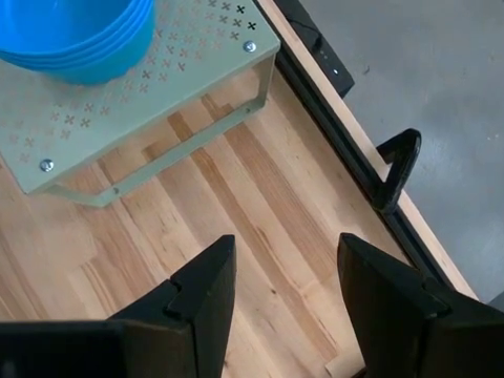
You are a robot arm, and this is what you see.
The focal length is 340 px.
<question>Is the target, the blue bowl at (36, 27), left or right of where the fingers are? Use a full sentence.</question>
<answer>The blue bowl at (36, 27) is positioned to the gripper's left.</answer>
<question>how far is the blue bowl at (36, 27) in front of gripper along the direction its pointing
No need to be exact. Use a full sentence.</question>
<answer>In the gripper's forward direction, the gap from the tips to the blue bowl at (36, 27) measures 6 in.</answer>
